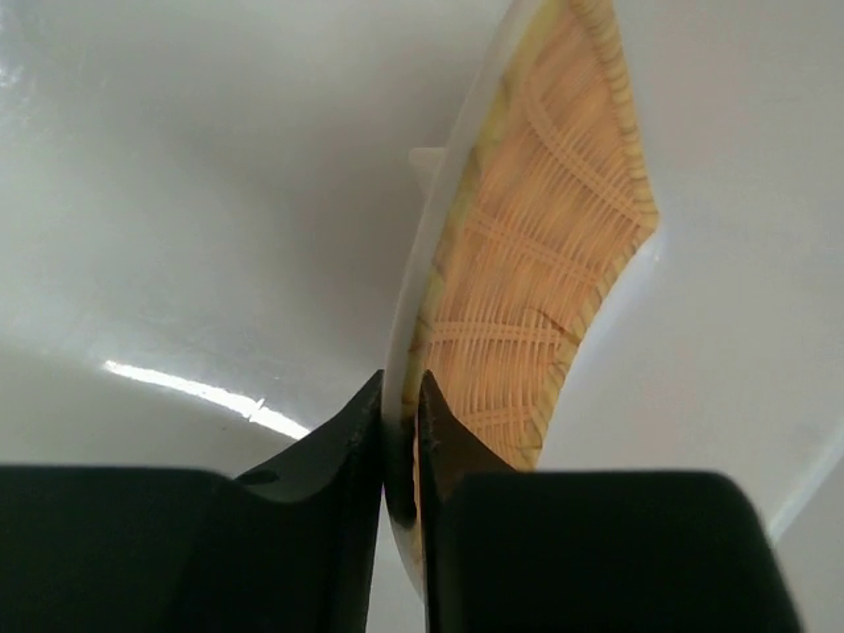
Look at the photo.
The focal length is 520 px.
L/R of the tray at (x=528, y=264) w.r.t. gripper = right
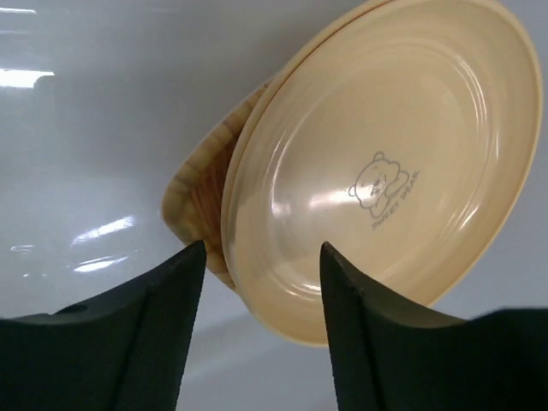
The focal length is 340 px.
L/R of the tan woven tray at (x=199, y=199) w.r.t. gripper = left
